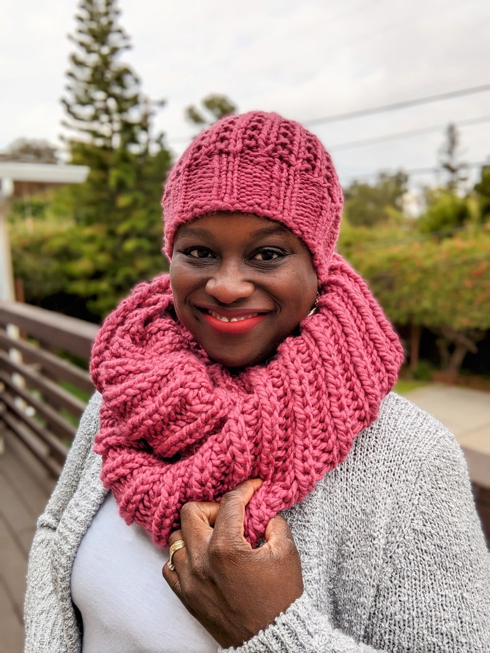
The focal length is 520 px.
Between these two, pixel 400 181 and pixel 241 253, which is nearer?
pixel 241 253

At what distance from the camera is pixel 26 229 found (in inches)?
534

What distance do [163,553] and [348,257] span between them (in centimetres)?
1346

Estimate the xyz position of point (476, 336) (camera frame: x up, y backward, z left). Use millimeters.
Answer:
(-224, -11734, -5242)

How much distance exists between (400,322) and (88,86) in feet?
32.9

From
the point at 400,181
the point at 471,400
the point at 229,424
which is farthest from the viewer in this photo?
the point at 400,181

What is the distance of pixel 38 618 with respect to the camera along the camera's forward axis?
103 centimetres

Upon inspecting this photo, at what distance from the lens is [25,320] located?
308 cm

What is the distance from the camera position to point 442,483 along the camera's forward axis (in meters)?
0.73

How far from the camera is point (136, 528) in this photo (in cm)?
88

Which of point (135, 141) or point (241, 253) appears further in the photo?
point (135, 141)

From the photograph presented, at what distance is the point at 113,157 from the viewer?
43.7 feet

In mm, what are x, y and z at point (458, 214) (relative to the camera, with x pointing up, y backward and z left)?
(3149, -14586, -6029)

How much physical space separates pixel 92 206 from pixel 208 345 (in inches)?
546

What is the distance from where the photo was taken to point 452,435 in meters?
0.78

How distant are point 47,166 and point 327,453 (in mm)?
6951

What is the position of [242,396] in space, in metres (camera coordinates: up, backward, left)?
(-0.11, -0.80, 0.00)

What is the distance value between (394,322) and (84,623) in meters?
12.3

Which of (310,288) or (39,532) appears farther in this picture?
(39,532)

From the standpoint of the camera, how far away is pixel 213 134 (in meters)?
0.78

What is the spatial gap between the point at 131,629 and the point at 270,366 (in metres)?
0.49

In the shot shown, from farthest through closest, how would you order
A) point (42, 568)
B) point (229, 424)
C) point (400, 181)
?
point (400, 181) → point (42, 568) → point (229, 424)

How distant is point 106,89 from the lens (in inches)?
531
